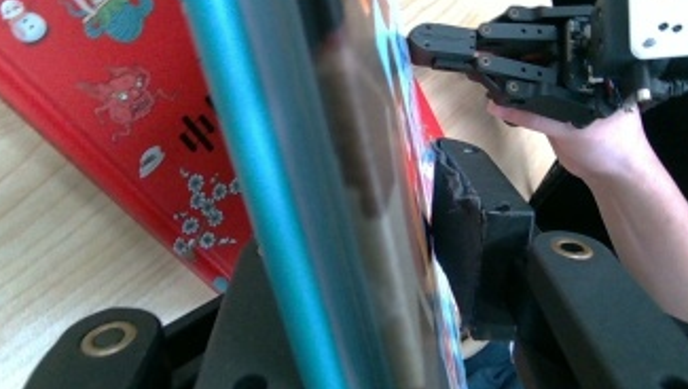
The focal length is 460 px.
**Estimate how far from the lens the surface at (75,271) is. I need it in centimetres. Just the number.**
16.9

**Check whether the surface at (422,51) lies at a greater depth than the surface at (79,218).**
Yep.

**how about the surface at (445,117), is it farther than 69 cm from the camera**
Nope.

**What's the range from the camera to the surface at (223,231) (centimetres)? Just the number.**
19.9

**Need depth of the surface at (496,246) from the camera. I need it in centimetres. Just the number.**
8.2

**depth of the surface at (600,85)
I need it in centimetres. Just the number.**
25.5

**Can you estimate how far the surface at (75,271) is from the surface at (445,117) (centimetres)? Just the number.**
25.2

**Between the surface at (496,246) and the surface at (79,218), what's the distance (centimetres)? Just the number.**
15.1

